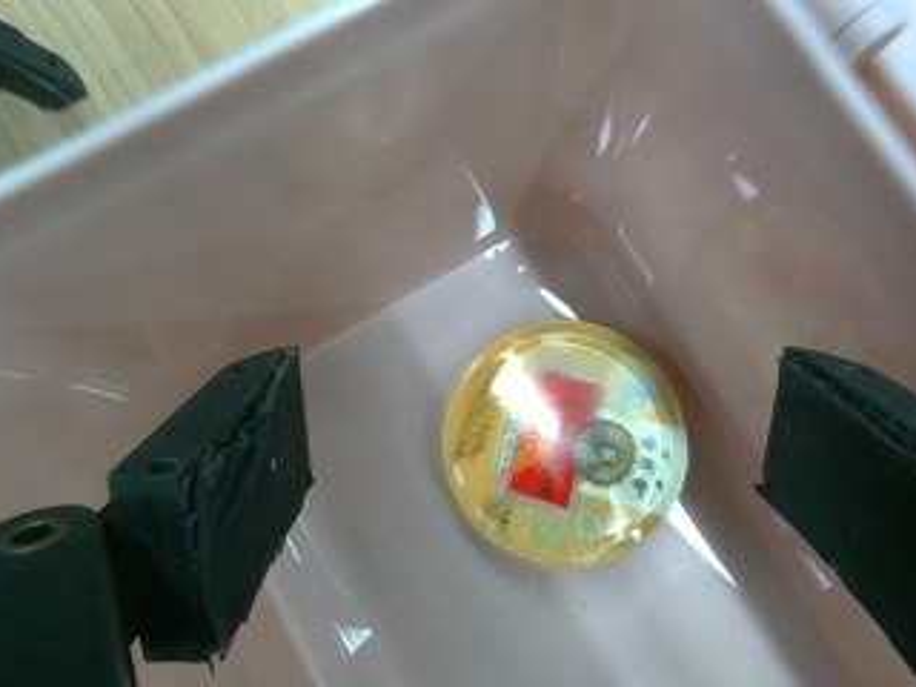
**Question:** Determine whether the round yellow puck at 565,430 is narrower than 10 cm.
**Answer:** Yes.

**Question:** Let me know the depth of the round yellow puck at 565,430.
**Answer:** Close to 18.5 cm.

